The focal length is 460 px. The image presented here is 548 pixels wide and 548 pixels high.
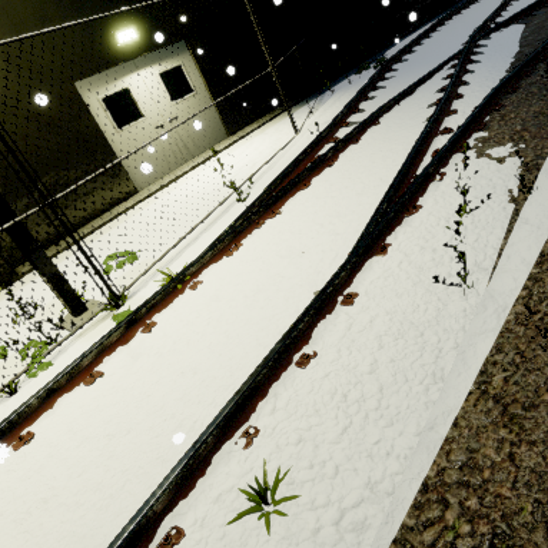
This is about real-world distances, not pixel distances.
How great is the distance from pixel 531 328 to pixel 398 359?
3.13 feet

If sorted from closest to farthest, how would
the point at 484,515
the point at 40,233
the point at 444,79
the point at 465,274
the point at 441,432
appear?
1. the point at 484,515
2. the point at 441,432
3. the point at 465,274
4. the point at 444,79
5. the point at 40,233

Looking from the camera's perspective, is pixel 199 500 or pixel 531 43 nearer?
pixel 199 500

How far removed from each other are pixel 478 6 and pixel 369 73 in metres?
7.34

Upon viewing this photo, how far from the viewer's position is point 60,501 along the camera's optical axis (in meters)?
3.41

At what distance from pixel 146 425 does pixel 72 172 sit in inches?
295

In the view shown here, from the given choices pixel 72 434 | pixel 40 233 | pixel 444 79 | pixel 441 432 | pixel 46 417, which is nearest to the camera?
pixel 441 432

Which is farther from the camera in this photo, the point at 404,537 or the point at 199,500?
the point at 199,500

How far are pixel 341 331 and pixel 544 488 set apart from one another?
1.79m

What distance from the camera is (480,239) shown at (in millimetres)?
4026

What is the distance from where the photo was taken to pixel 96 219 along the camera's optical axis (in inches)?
399

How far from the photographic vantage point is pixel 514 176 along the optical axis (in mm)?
4744

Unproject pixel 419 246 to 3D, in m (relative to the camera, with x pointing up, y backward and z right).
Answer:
(0.26, -4.17, 1.39)

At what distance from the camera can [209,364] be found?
402 cm

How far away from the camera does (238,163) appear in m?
9.97

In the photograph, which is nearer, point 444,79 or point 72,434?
point 72,434

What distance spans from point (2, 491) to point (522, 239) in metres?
4.67

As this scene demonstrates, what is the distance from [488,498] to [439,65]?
29.9ft

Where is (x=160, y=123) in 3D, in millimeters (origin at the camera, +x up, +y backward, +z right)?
(3526, -10984, -2561)

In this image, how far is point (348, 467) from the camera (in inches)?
106

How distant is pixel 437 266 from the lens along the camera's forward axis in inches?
153

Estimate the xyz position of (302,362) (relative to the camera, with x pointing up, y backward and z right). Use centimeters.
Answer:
(-66, -348, 23)

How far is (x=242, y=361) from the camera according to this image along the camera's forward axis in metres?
3.84
